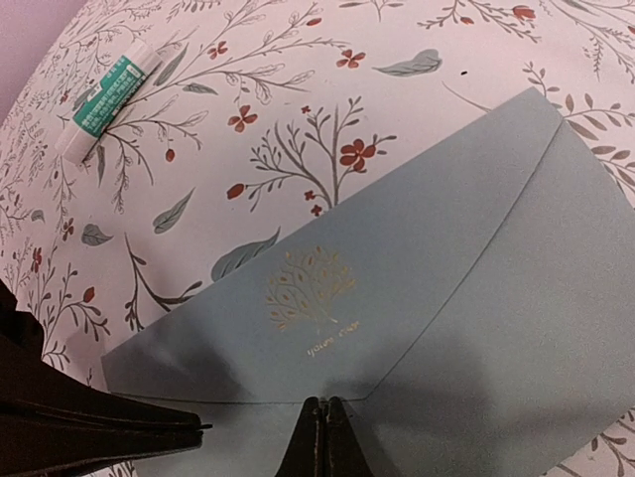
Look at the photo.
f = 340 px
Tell me which of the surface at (544, 173) and the surface at (240, 100) sits nearer to the lens. The surface at (544, 173)
Tell me the distance between the surface at (240, 100) and the surface at (544, 173). Roughly is fine. 0.13 metres
i need the depth for the surface at (468, 321)
Roughly is fine. 0.09 metres
Would the surface at (584, 324) be more than 0.041 metres from the camera in this shot? Write 1 for yes and 0 for no. 1
depth of the surface at (578, 396)
Roughly is fine. 0.07 metres
What distance is the surface at (530, 372) from the camera at? Roughly is fine. 0.08 metres
In this picture, how far from the camera is the surface at (541, 219)? Roughly is fine. 0.09 metres
Compute the norm of the vector from the surface at (578, 396) to the surface at (468, 321). Roughly is fine. 0.04 metres
